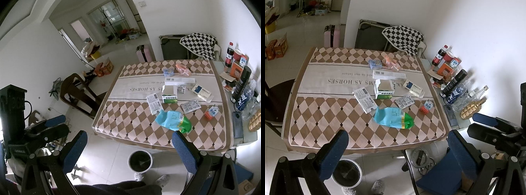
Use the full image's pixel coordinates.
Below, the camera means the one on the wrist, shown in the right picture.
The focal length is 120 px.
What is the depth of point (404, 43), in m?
1.28
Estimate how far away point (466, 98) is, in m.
0.67
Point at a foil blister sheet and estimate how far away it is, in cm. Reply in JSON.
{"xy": [405, 101], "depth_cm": 65.5}
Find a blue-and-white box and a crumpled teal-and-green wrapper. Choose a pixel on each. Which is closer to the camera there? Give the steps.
Blue-and-white box: pixel (413, 87), depth ~ 72.9 cm
Crumpled teal-and-green wrapper: pixel (393, 118), depth ~ 54.3 cm
Comparison: 54.3 < 72.9
Answer: crumpled teal-and-green wrapper
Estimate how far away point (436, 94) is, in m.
0.78
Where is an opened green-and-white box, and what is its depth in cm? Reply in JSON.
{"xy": [383, 89], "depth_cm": 55.5}
